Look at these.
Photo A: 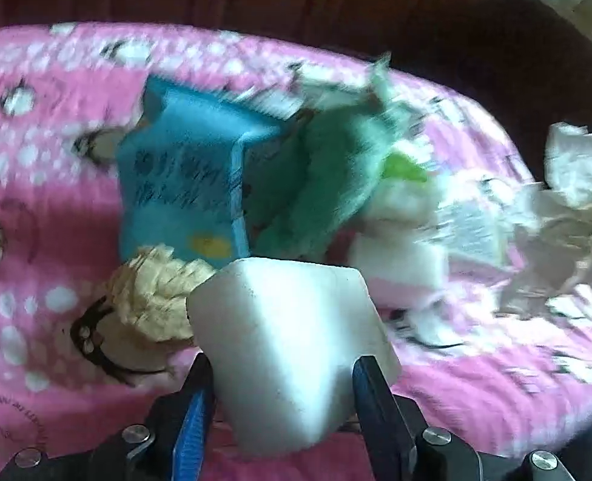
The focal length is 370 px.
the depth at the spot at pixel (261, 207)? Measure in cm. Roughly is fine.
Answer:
23
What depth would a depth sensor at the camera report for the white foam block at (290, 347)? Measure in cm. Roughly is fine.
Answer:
11
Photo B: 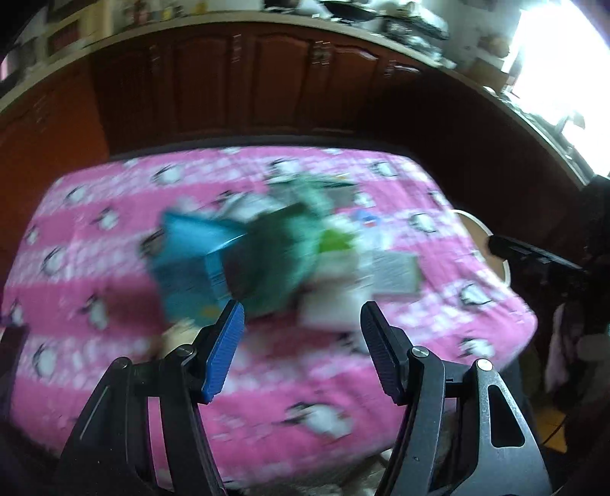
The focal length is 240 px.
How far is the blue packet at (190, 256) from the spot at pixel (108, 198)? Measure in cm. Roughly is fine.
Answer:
25
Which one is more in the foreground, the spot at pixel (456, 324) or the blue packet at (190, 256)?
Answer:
blue packet at (190, 256)
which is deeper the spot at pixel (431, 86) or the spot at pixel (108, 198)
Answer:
spot at pixel (431, 86)
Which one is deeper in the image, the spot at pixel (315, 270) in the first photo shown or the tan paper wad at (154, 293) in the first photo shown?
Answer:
tan paper wad at (154, 293) in the first photo shown
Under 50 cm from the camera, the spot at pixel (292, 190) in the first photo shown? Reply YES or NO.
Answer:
YES
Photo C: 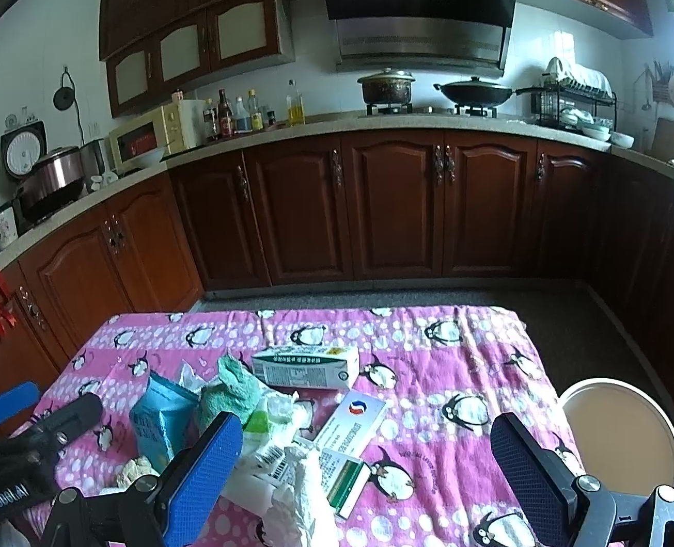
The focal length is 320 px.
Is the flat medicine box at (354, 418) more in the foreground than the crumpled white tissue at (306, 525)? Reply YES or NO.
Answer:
NO
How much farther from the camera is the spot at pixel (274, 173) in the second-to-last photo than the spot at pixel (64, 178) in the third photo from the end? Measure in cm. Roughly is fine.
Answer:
14
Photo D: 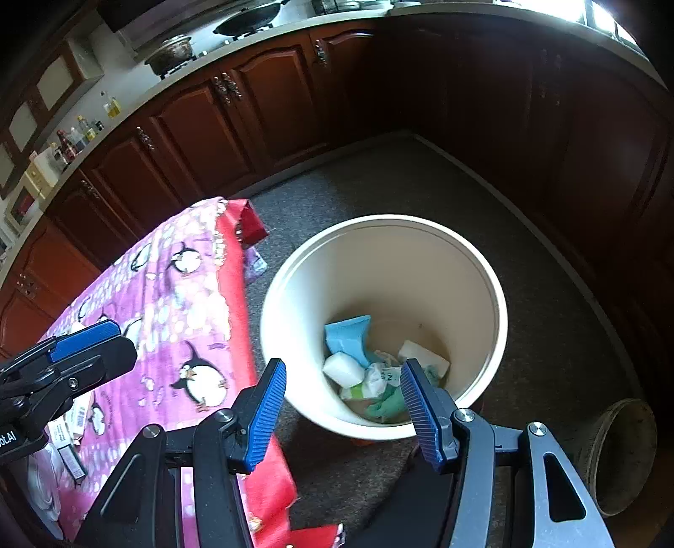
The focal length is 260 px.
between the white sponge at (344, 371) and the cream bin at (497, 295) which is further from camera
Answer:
white sponge
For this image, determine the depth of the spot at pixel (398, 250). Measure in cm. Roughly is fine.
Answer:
35
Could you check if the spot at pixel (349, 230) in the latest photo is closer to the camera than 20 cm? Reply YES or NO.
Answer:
NO
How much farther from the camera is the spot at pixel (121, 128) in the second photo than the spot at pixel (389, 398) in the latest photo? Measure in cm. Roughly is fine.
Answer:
45
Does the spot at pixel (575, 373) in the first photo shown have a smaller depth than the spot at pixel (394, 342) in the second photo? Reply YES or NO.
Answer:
NO
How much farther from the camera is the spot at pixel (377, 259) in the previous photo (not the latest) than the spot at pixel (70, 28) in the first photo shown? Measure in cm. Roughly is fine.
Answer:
110
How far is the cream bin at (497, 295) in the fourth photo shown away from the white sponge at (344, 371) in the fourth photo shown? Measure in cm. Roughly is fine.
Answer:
27
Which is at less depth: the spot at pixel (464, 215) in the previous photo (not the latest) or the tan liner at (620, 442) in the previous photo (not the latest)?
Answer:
tan liner at (620, 442) in the previous photo (not the latest)
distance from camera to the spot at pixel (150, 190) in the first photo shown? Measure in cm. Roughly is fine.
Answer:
18
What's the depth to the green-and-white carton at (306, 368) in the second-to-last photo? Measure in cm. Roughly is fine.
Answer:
34
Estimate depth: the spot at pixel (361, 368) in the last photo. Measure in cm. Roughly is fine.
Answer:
44
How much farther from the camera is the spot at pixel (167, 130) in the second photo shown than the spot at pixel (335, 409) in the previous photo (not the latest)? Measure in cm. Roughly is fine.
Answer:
67
